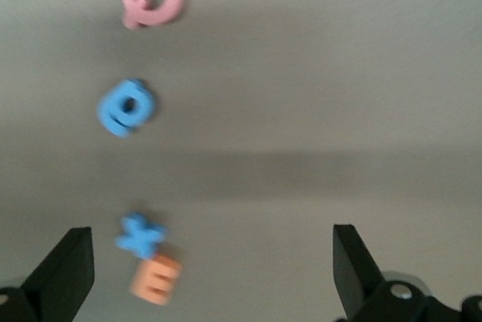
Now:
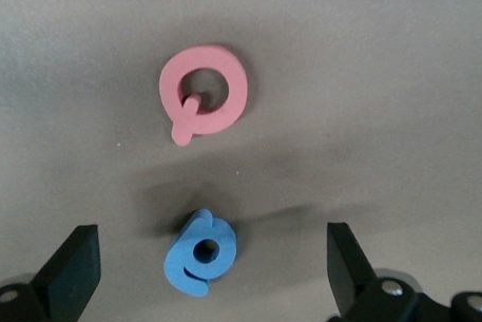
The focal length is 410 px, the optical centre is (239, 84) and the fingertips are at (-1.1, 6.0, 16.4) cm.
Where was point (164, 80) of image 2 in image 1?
out of view
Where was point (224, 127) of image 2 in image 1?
[157, 22]
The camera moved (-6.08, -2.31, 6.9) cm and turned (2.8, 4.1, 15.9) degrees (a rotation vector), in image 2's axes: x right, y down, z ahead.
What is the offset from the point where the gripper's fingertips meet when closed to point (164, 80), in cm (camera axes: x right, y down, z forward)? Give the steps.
Match in image 1: out of view, so can't triangulate
Depth by eye ≈ 14.8 cm
Right of the camera = (x - centre x) × depth / focal length = (164 - 239) × 14.8 / 410 = -2.7 cm
Down from the camera = (y - centre y) × depth / focal length = (80 - 84) × 14.8 / 410 = -0.1 cm
Offset = (right, down, depth) - fingertips = (-2.7, -0.1, 14.8) - (-1.1, 6.0, 16.4) = (-1.6, -6.1, -1.6) cm
Between the fingers? no
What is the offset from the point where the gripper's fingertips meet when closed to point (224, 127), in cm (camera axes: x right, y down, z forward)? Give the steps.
Match in image 1: (157, 22)
Lens distortion: small
With the camera's turn undone = (157, 22) rotated by (-2.8, -4.1, -15.9) degrees = (115, 70)
Shift in x = 115 - 224 = -109 px
Pixels from centre = 115 - 239 = -124 px
Depth = (focal length × move right - pixels from centre × move ahead) / shift = (410 × (-6.08) - (-124) × 6.9) / (-109) = (-2492.8 - (-855.6)) / (-109) = -1637.2 / (-109) = 15.0 cm
Right of the camera = (x - centre x) × depth / focal length = (224 - 239) × 15.0 / 410 = -0.5 cm
Down from the camera = (y - centre y) × depth / focal length = (127 - 84) × 15.0 / 410 = 1.6 cm
Offset = (right, down, depth) - fingertips = (-0.5, 1.6, 15.0) - (-1.1, 6.0, 16.4) = (0.6, -4.4, -1.4) cm
Between the fingers? no
